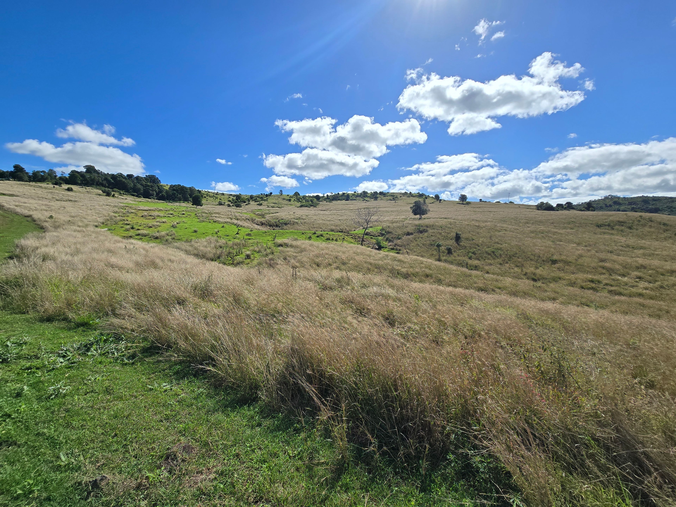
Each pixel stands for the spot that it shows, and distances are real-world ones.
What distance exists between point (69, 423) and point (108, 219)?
1735 inches

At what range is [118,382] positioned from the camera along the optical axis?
378 cm

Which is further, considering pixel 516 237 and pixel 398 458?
pixel 516 237

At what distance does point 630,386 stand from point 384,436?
3.85 m

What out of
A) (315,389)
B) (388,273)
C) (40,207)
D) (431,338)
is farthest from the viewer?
(40,207)

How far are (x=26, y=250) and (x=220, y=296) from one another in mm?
12074

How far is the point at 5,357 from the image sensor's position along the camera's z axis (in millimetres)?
4098

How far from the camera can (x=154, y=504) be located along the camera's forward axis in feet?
7.27

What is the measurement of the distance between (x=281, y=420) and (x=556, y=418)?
11.2 feet

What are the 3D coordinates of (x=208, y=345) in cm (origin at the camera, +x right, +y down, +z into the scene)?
(-253, 179, 466)

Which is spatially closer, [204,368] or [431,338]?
[204,368]

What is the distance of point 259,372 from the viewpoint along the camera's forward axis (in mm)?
3973

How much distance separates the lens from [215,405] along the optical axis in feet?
11.4

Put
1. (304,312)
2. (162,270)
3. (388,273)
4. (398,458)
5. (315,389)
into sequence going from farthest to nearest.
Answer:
(388,273) → (162,270) → (304,312) → (315,389) → (398,458)

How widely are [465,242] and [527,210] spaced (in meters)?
53.5

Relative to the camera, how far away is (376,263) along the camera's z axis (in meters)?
26.4

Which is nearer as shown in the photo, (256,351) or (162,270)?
(256,351)

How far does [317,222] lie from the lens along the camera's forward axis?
184 ft

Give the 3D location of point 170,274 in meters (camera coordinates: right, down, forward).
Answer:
(-6.61, 0.83, 9.43)

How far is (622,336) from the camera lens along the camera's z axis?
686 centimetres

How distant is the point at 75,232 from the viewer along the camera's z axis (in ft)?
69.4

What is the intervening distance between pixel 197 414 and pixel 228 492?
1265mm

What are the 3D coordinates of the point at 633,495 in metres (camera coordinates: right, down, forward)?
(2.89, 2.37, 2.34)
